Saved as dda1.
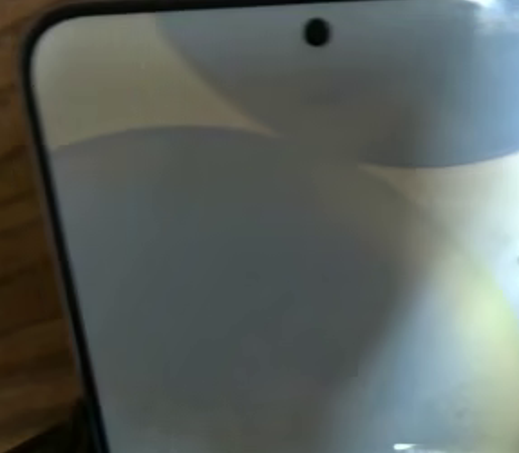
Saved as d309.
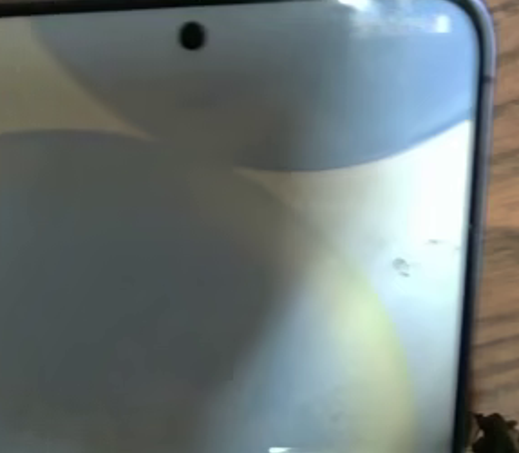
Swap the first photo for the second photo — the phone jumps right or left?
Left

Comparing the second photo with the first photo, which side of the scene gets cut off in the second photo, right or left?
Left

